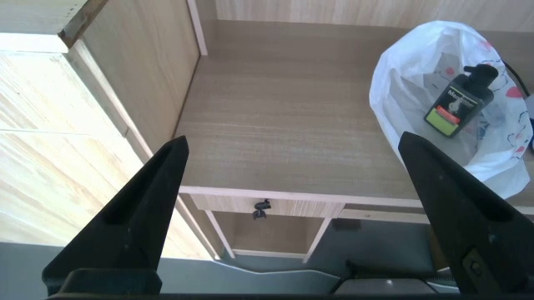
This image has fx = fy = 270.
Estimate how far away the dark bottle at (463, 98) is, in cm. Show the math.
Physical size ≈ 6.2 cm
Endpoints: (449, 84), (478, 112)
Size in the image = √((478 - 449)² + (112 - 84)²) = 40 px
Distance from the camera = focal length · physical size / size in the image = 270 · 6.2 / 40 = 41.9 cm
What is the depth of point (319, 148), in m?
0.479
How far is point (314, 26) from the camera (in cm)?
67.5
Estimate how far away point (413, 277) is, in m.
1.032
